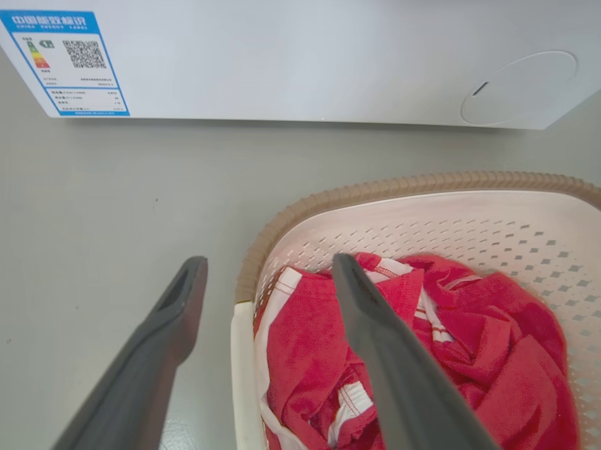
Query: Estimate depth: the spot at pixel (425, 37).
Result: 27.9 centimeters
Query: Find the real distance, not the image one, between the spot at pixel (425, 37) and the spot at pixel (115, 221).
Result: 32.1 centimeters
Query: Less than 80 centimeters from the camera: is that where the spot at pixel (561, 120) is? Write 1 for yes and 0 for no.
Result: 1
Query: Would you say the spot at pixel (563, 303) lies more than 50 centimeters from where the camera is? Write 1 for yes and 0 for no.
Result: 0
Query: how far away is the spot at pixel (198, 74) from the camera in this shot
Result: 27.8 centimeters
